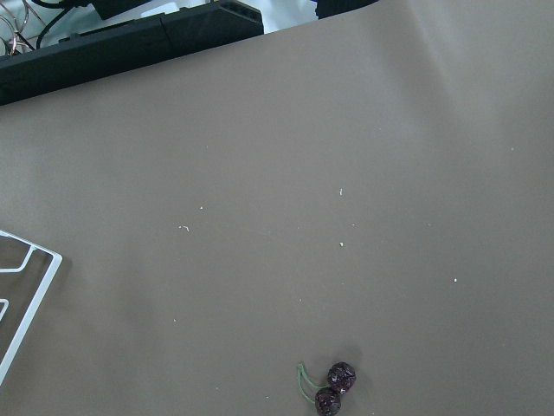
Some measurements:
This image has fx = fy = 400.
Does the spot at pixel (347, 394) or the spot at pixel (99, 133) sit farther from the camera?
Answer: The spot at pixel (99, 133).
Does the spot at pixel (425, 291) or the spot at pixel (501, 30) sit farther from the camera?
Answer: The spot at pixel (501, 30).
How far is the spot at pixel (349, 237) away from the spot at pixel (533, 303) (m)? A rough figure will do.
Answer: 0.19 metres.
Say the depth of the spot at pixel (533, 303). I need it in m. A rough figure will do.
Answer: 0.39 metres.
What's the distance from my viewpoint to the spot at pixel (349, 237) (m)? A rough figure will do.
Answer: 0.41 metres.
Looking at this photo, what's the depth of the spot at pixel (268, 331) (m)? A rough figure will do.
Answer: 0.39 metres.
How far would I have to move to get from the spot at pixel (268, 331) to the spot at pixel (347, 394) in a straight line (m)? A rough figure will do.
Answer: 0.09 metres.
